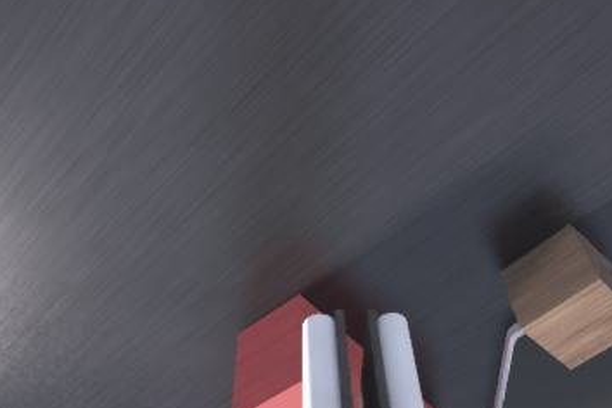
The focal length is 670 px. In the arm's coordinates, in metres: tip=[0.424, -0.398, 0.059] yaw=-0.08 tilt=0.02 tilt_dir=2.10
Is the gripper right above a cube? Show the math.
Cube: pixel (571, 298)
Where the gripper would land: (321, 29)
Gap right in the image: about 0.097 m
Gap up in the image: about -0.091 m
Image right, in the arm's axes = (cos(yaw), sin(yaw)) = (cos(-0.08), sin(-0.08)) = (0.997, -0.080)
Image up, in the arm's axes = (-sin(yaw), cos(yaw)) = (0.080, 0.997)
Move = gap right * image right + gap up * image up = 0.097 * (0.997, -0.080) + (-0.091) * (0.080, 0.997) = (0.089, -0.098) m
Target = tip + move = (0.424, -0.398) + (0.089, -0.098) = (0.513, -0.496) m
Distance to move = sqrt(0.089^2 + (-0.098)^2) = 0.132 m
Lined up (within 0.02 m)? 0.132 >= 0.02, so no
